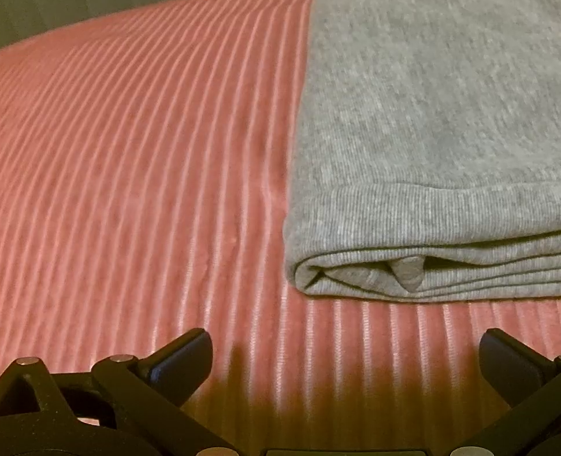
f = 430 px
### Along the viewing direction, how far away is the spot at pixel (90, 382), in centimetres? No need to be exact.
approx. 8 centimetres

### Compare the depth of the grey sweatpants at (511, 124) and the spot at pixel (47, 222); which is closer to the camera?
the grey sweatpants at (511, 124)

### Estimate depth: the spot at pixel (427, 18). I need it in centimetres. No need to be exact.
approx. 23 centimetres

### What is the Euclidean distance between the spot at pixel (427, 18) and the grey sweatpants at (511, 124), in centimetres? No need to be exact.
approx. 9 centimetres

### Please tell me whether the spot at pixel (162, 103) or the spot at pixel (214, 318) is farther from the camera.
the spot at pixel (162, 103)

